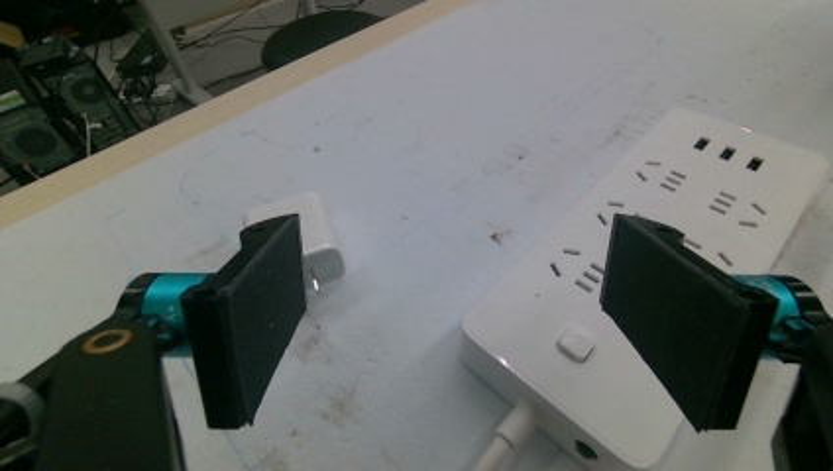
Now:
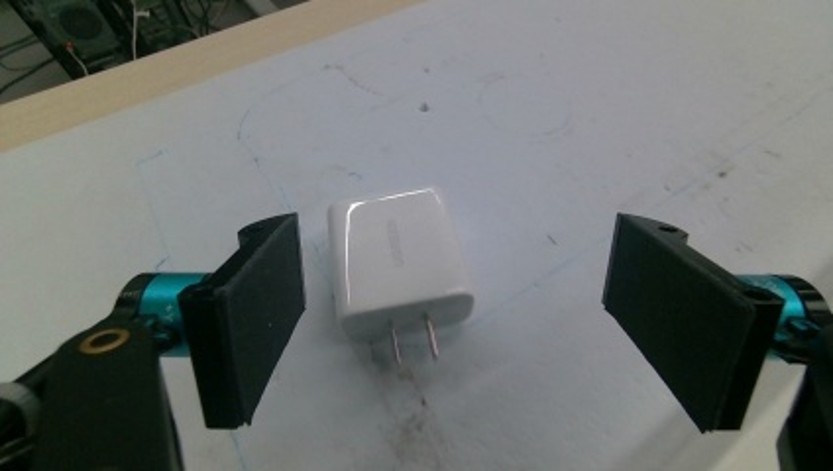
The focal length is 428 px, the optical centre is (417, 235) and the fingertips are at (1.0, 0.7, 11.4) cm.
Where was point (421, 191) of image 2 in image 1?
[304, 194]
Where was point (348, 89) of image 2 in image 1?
[261, 146]
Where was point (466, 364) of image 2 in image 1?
[346, 300]
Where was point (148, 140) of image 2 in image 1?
[111, 205]
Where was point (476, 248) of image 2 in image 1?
[352, 230]
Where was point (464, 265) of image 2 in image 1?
[334, 235]
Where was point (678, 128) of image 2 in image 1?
[493, 133]
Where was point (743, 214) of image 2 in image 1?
[533, 180]
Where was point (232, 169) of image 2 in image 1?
[178, 212]
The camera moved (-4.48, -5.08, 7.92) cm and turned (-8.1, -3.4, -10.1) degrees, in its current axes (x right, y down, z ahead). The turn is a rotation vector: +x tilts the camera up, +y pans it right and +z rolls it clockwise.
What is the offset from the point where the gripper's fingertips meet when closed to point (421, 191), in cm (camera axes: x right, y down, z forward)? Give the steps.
Match in image 1: (304, 194)
Lens distortion: small
Corrected for the turn = (304, 194) rotated by (8.1, 3.4, 10.1) degrees = (342, 116)
Disparity in x = 342 − 421 = -79 px
Pixels from centre = 342 − 417 = -75 px
Depth = (focal length × move right − pixels from centre × move ahead) ÷ disparity = (428 × (-4.48) − (-75) × 7.92) ÷ (-79) = (-1917.44 − (-594)) ÷ (-79) = -1323.44 ÷ (-79) = 16.8 cm
Right of the camera = (x − centre x) × depth ÷ focal length = (421 − 417) × 16.8 ÷ 428 = 0.2 cm
Down from the camera = (y − centre y) × depth ÷ focal length = (191 − 235) × 16.8 ÷ 428 = -1.7 cm
From the fingertips = (right, down, depth) − fingertips = (0.2, -1.7, 16.8) − (1.0, 0.7, 11.4) = (-0.8, -2.4, 5.4) cm
Is that point where the fingertips would close? no
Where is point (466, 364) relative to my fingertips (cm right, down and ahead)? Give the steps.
Match in image 1: (346, 300)
Lens distortion: small
Corrected for the turn = (346, 300) rotated by (8.1, 3.4, 10.1) degrees = (368, 228)
Disparity in y = 228 − 364 = -136 px
Pixels from centre = 228 − 235 = -7 px
Depth = (focal length × move down − pixels from centre × move ahead) ÷ disparity = (428 × (-5.08) − (-7) × 7.92) ÷ (-136) = (-2174.24 − (-55.44)) ÷ (-136) = -2118.8 ÷ (-136) = 15.6 cm
Right of the camera = (x − centre x) × depth ÷ focal length = (466 − 417) × 15.6 ÷ 428 = 1.8 cm
Down from the camera = (y − centre y) × depth ÷ focal length = (364 − 235) × 15.6 ÷ 428 = 4.7 cm
From the fingertips = (right, down, depth) − fingertips = (1.8, 4.7, 15.6) − (1.0, 0.7, 11.4) = (0.8, 4.0, 4.2) cm
Is that point where the fingertips would close? no
